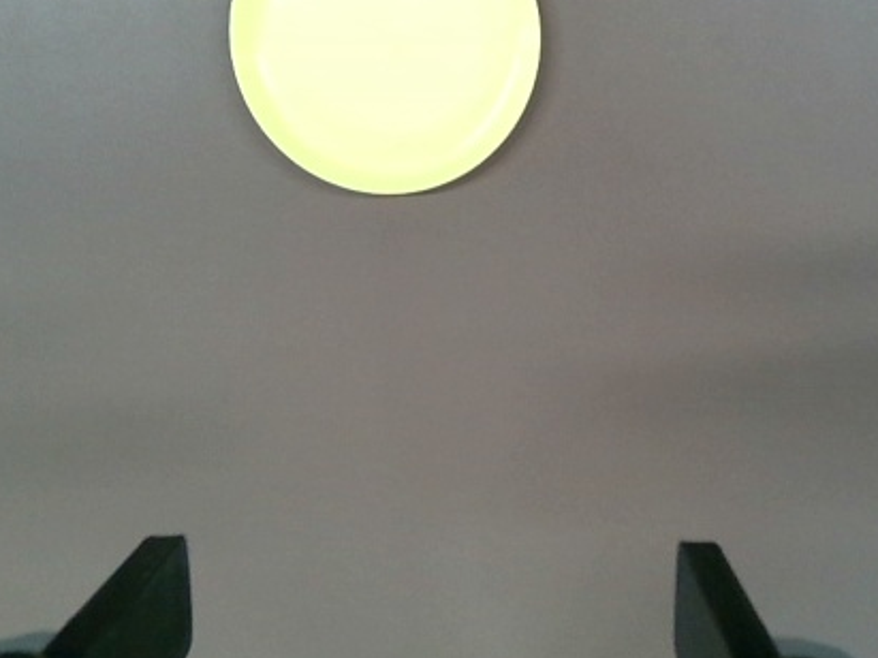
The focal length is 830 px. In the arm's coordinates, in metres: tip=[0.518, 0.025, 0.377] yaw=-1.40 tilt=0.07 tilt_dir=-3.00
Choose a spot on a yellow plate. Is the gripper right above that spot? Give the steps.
Yellow plate: pixel (385, 11)
Going straight down, the gripper lands at: (475, 243)
Error right in the picture ≈ -0.051 m
Error up in the picture ≈ 0.145 m
Picture right, in the arm's axes = (cos(yaw), sin(yaw)) = (cos(-1.40), sin(-1.40)) = (0.170, -0.985)
Picture up, in the arm's axes = (-sin(yaw), cos(yaw)) = (0.985, 0.170)
Move = error right × picture right + error up × picture up = -0.051 × (0.170, -0.985) + 0.145 × (0.985, 0.170) = (0.134, 0.075) m
New position = tip + move = (0.518, 0.025) + (0.134, 0.075) = (0.652, 0.100) m
Distance to move = √(0.134² + 0.075²) = 0.154 m
Lined up (within 0.02 m)? 0.154 ≥ 0.02, so no
